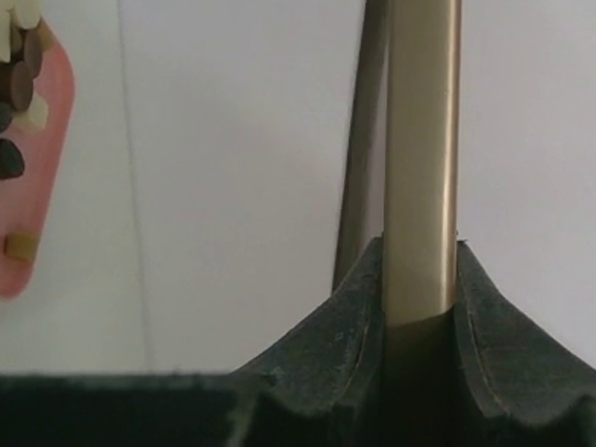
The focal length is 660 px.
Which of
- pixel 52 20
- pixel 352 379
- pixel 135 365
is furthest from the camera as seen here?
pixel 135 365

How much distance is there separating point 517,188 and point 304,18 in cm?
29.8

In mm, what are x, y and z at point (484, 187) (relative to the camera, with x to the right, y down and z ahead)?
(204, -39, 694)

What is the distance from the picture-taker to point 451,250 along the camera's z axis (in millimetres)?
97

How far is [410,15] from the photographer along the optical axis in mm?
97

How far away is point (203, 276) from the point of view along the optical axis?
76.5 centimetres

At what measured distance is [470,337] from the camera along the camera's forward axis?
0.086 meters

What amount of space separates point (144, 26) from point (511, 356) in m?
0.719

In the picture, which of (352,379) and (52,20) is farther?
(52,20)

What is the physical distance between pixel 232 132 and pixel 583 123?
1.261 ft

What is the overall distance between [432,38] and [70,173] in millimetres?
569

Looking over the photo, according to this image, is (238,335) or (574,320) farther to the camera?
(238,335)

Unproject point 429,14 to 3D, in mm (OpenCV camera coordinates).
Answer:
(20, -32, 97)

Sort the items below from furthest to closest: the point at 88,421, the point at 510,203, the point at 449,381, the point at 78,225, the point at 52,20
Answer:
the point at 510,203
the point at 78,225
the point at 52,20
the point at 449,381
the point at 88,421

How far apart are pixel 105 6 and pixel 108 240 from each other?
0.239m

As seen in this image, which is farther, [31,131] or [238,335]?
[238,335]

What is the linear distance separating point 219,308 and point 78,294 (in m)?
0.178

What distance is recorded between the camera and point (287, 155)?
2.401 feet

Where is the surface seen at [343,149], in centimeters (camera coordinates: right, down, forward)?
(5.2, -8.2, 72.2)

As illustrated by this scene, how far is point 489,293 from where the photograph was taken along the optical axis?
0.336 feet

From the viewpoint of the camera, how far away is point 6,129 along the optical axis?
517 millimetres

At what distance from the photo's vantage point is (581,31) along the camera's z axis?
65.3 centimetres

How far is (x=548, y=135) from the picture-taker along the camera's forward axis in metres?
0.674
